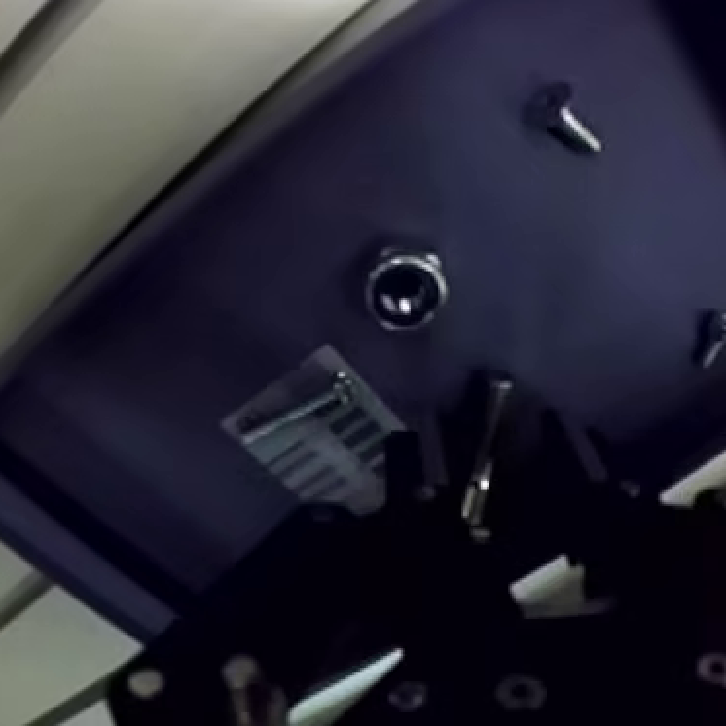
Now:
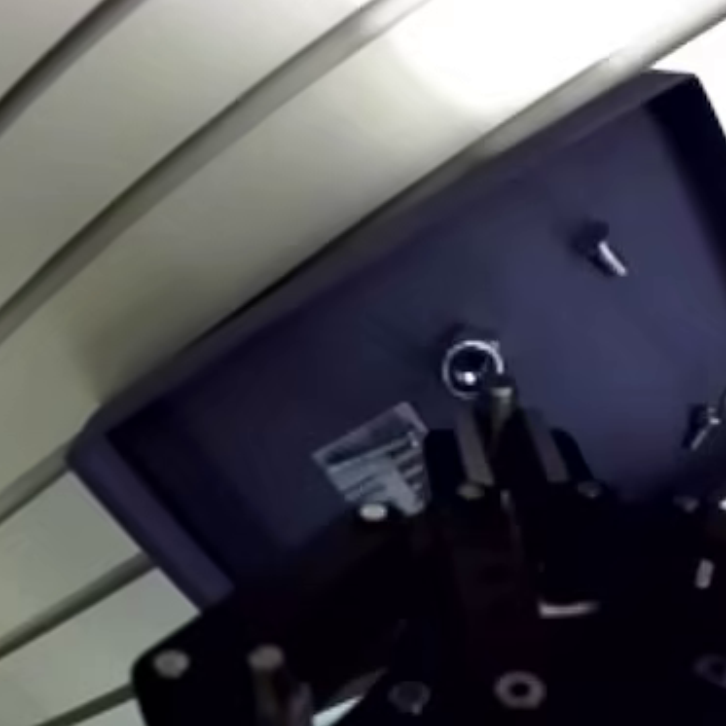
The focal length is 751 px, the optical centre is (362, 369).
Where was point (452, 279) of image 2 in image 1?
[366, 179]
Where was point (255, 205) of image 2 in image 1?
[99, 118]
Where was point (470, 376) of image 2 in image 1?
[404, 304]
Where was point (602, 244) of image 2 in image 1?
[565, 112]
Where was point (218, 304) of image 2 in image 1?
[75, 252]
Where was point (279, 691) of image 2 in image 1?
on the gripper
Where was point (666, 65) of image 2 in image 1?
out of view
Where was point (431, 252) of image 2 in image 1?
[332, 146]
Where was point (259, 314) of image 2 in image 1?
[114, 259]
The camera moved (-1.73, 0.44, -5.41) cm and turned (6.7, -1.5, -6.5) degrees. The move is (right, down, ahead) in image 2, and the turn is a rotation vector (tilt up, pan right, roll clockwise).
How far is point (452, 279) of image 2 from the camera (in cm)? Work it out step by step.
Match in image 1: (366, 179)
Lens distortion: small
With the camera's turn undone = (366, 179) rotated by (-6.7, 1.5, 6.5) degrees = (401, 273)
Parallax in x = 401 - 452 = -51 px
Pixels from centre = 401 - 362 = 39 px
Depth = (focal length * move right - pixels from centre * move ahead) / parallax = (751 * (-1.73) - 39 * (-5.41)) / (-51) = (-1299.23 - (-210.99)) / (-51) = -1088.24 / (-51) = 21.3 cm
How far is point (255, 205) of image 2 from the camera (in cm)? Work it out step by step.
Match in image 1: (99, 118)
Lens distortion: too large to triangulate
Depth ≈ 21.3 cm
